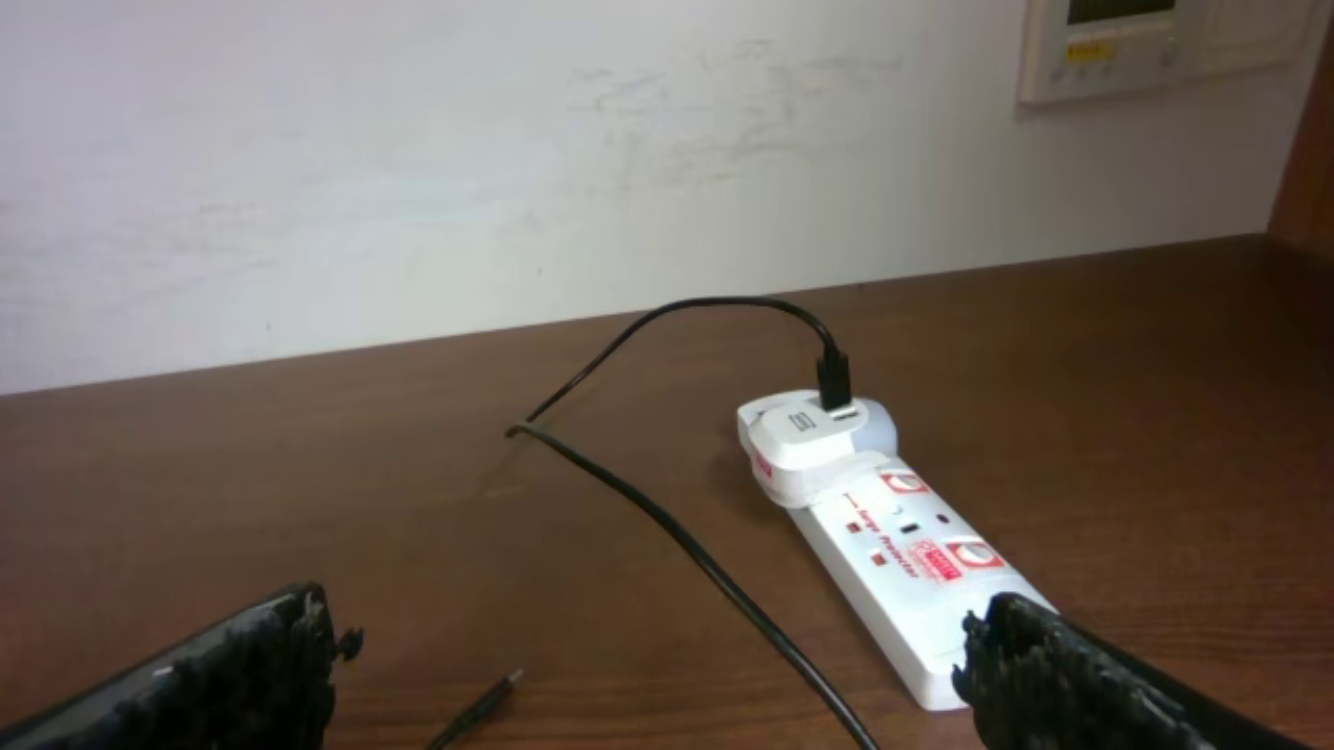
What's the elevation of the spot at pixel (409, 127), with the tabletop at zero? It's 18.6 cm up.
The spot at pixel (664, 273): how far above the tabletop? Its height is 3.3 cm.
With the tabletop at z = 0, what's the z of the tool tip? I'd estimate 17.4 cm.
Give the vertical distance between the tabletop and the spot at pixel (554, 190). It's 12.0 cm up.
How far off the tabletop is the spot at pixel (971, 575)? It's 2.6 cm up.
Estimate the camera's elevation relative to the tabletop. It's 25.0 cm up.
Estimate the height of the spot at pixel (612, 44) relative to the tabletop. It's 22.4 cm up.
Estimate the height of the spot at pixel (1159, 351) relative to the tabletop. Its height is 0.0 cm.
